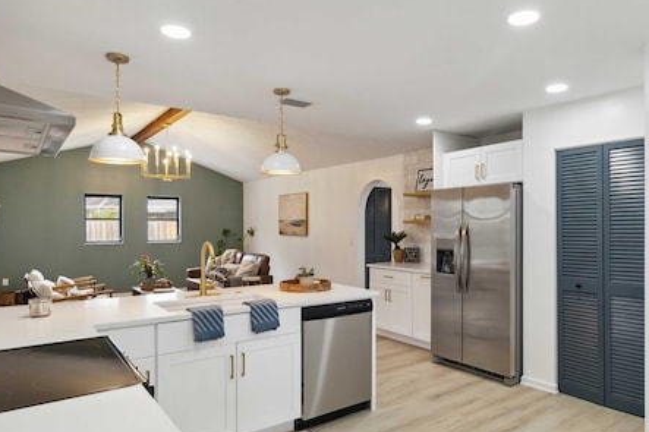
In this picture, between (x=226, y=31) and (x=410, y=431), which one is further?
(x=410, y=431)

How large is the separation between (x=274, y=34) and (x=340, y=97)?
1175 mm

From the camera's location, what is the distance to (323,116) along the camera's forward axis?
13.7 feet

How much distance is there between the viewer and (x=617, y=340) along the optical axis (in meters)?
3.24

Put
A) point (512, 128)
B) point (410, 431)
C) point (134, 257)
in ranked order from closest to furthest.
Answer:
1. point (410, 431)
2. point (512, 128)
3. point (134, 257)

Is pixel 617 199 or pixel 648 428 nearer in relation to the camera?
pixel 648 428

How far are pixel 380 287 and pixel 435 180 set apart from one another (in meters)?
1.71

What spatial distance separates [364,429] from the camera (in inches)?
121

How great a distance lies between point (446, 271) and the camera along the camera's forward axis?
4.42 m

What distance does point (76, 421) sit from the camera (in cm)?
119

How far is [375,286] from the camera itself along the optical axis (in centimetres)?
585

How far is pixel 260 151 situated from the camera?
783cm

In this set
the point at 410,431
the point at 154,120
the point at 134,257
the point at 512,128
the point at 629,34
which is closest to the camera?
the point at 629,34

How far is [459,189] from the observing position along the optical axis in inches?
169

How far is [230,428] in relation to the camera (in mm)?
2815

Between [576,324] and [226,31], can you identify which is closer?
[226,31]

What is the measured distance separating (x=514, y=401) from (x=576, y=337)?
71cm

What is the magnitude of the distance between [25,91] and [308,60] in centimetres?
300

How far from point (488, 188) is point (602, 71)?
139cm

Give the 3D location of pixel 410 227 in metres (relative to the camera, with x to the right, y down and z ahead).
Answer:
(1.15, 0.16, 6.04)

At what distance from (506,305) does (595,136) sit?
59.7 inches

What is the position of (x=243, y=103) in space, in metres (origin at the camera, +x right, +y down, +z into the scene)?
(-0.62, -0.88, 3.76)

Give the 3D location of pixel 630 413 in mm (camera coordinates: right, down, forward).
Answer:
(2213, 1429, 3146)
